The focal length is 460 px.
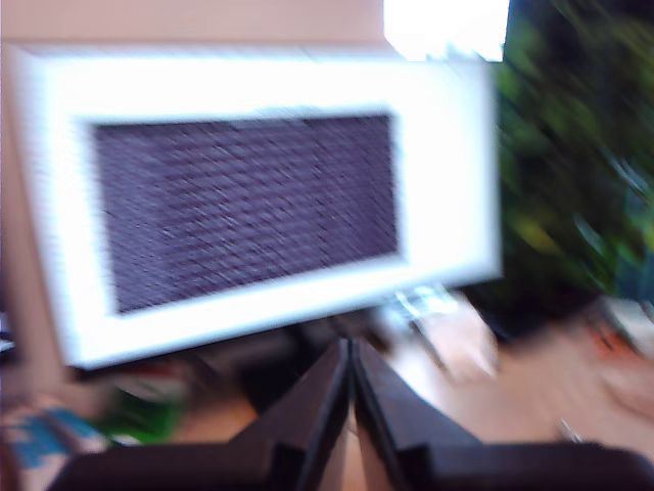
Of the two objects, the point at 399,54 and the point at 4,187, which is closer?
the point at 4,187

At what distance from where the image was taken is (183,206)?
482 mm

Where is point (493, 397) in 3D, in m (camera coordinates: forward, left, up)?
(0.596, -0.198, -0.183)

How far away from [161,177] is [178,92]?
8.7cm

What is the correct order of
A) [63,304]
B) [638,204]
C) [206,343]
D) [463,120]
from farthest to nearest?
[638,204] > [463,120] > [206,343] > [63,304]

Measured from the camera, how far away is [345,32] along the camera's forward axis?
612 millimetres

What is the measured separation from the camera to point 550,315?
0.782 metres

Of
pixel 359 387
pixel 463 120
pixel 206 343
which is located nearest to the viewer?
pixel 359 387

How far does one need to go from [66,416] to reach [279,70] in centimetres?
45.0

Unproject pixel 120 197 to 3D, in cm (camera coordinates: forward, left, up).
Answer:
(45.9, 21.6, 5.6)

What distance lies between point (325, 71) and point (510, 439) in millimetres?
460

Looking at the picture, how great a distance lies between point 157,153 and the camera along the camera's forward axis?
0.467m

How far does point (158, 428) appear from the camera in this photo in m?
0.554

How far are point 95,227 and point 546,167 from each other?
67.2 cm

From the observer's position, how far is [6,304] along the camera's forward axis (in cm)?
48.0

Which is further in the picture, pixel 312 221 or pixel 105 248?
pixel 312 221

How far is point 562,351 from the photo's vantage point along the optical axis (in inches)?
27.97

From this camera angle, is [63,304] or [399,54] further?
[399,54]

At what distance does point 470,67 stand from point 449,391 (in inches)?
16.69

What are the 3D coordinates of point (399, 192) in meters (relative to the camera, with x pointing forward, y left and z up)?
(0.577, -0.075, 0.078)

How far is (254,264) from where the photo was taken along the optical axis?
0.519 metres

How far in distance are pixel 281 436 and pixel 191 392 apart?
0.604 m

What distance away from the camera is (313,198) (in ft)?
1.750
